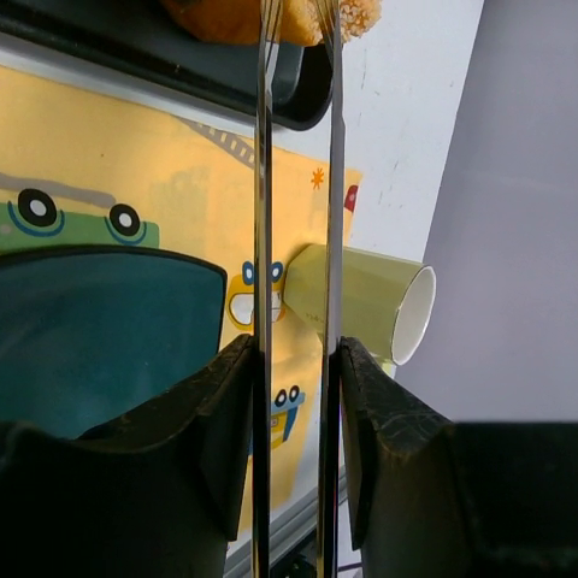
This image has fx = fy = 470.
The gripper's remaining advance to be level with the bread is 17.8 centimetres.
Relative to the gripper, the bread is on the left.
